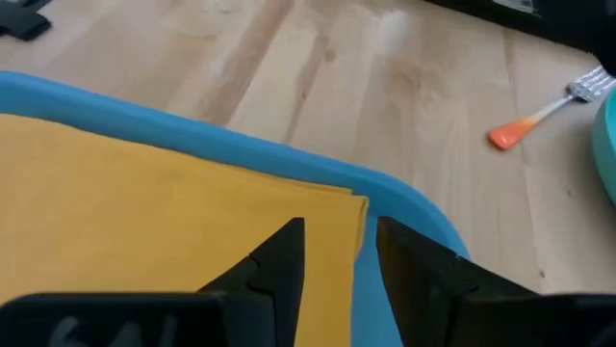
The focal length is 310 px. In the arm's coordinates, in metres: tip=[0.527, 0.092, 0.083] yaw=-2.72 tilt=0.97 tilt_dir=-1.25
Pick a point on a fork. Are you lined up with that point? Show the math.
Fork: at (589, 87)
Where the gripper would land, going straight down: (310, 279)
Gap right in the picture ≈ 0.298 m
Gap up in the picture ≈ 0.216 m
Picture right, in the arm's axes = (cos(yaw), sin(yaw)) = (cos(-2.72), sin(-2.72)) = (-0.912, -0.409)
Picture up, in the arm's axes = (-sin(yaw), cos(yaw)) = (0.409, -0.912)
Move = gap right · picture right + gap up · picture up = 0.298 · (-0.912, -0.409) + 0.216 · (0.409, -0.912) = (-0.183, -0.319) m
Target = tip + move = (0.527, 0.092) + (-0.183, -0.319) = (0.344, -0.227) m
Length of the move = √((-0.183)² + (-0.319)²) = 0.368 m
Lined up (within 0.02 m)? 0.368 ≥ 0.02, so no
